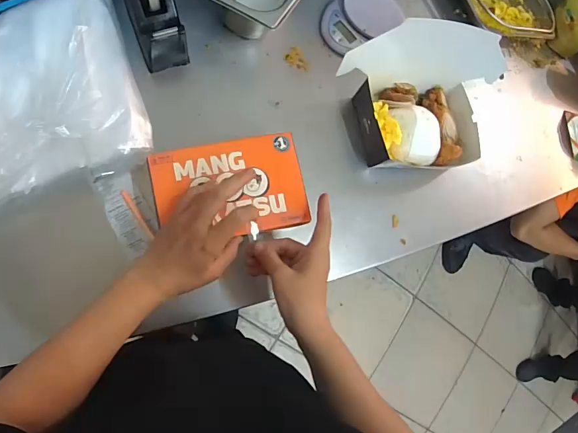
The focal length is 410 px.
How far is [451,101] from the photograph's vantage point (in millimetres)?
621

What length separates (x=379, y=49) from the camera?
19.29 inches

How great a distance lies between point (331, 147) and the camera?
1.963 ft

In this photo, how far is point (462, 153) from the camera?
1.873 feet

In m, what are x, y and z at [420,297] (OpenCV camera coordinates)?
(0.533, 0.303, 1.534)

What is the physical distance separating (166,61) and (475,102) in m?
0.530

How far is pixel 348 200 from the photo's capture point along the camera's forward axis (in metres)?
0.600

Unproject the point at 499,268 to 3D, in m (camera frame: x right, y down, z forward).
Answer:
(0.969, 0.205, 1.657)

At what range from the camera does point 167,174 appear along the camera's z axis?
44.8 centimetres

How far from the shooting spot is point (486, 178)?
0.639 m

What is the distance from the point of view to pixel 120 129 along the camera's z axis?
444mm

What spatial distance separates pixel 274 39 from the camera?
0.591m

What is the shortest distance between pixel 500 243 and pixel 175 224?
3.859 feet

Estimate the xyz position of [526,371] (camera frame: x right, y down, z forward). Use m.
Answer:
(1.256, 0.711, 1.694)

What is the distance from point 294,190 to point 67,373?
317 mm
